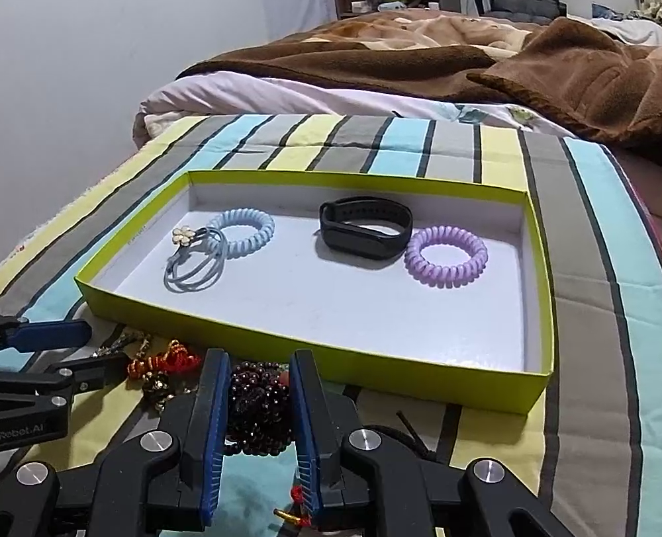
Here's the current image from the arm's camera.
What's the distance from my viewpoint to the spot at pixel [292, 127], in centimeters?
Looks like 44.9 centimeters.
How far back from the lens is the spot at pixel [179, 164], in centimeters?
I'd estimate 42.5 centimeters.
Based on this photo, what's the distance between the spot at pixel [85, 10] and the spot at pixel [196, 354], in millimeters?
It comes to 1434 millimeters.
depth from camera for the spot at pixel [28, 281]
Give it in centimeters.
Looks like 28.3 centimeters.
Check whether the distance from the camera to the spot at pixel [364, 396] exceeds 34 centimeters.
No
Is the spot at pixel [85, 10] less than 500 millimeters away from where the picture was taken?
No
